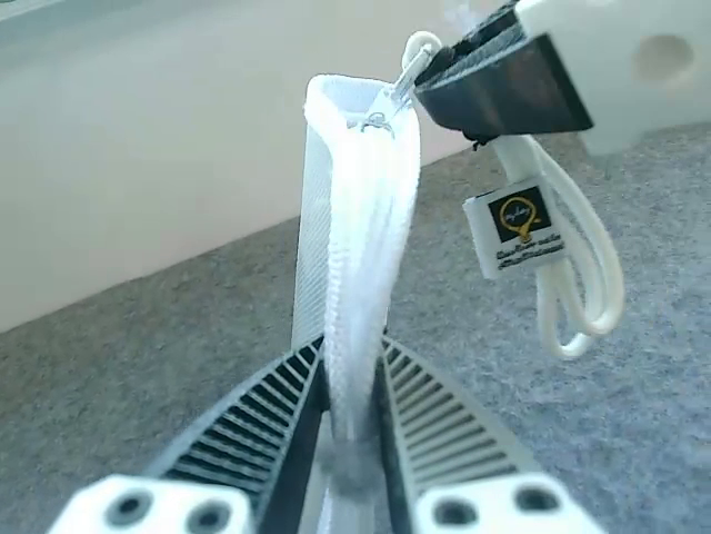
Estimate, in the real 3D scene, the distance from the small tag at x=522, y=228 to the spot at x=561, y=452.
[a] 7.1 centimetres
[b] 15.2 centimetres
[b] 15.2 centimetres
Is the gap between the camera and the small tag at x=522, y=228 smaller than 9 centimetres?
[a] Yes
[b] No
[b] No
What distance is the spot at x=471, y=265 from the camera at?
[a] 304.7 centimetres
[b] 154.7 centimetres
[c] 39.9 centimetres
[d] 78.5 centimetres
[c] 39.9 centimetres
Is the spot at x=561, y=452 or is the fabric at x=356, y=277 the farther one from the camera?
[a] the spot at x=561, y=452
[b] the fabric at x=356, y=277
[a] the spot at x=561, y=452
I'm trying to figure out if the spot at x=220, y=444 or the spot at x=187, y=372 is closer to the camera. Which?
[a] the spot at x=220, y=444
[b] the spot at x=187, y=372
[a] the spot at x=220, y=444
